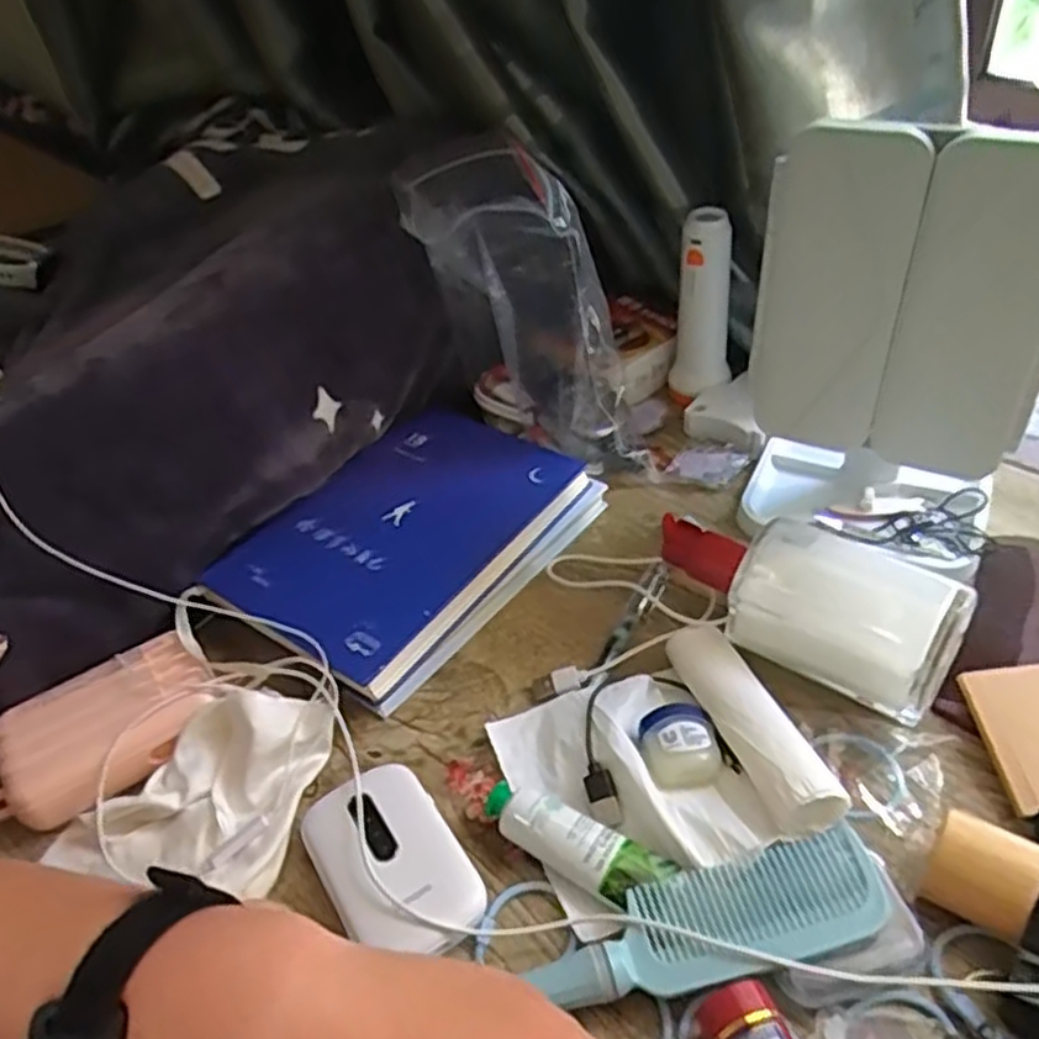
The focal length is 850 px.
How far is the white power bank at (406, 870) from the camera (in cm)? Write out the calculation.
Opposite edges: (342, 784), (446, 951)
Physical span ≈ 9.0 cm
Apparent span = sqrt((446 - 342)^2 + (951 - 784)^2) = 197 px
Depth = focal length * physical span / apparent span = 850 * 9.0 / 197 = 38.8 cm
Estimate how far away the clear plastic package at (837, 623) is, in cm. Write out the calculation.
Opposite edges: (737, 568), (953, 662)
Physical span ≈ 11.9 cm
Apparent span = sqrt((953 - 737)^2 + (662 - 568)^2) = 236 px
Depth = focal length * physical span / apparent span = 850 * 11.9 / 236 = 42.9 cm
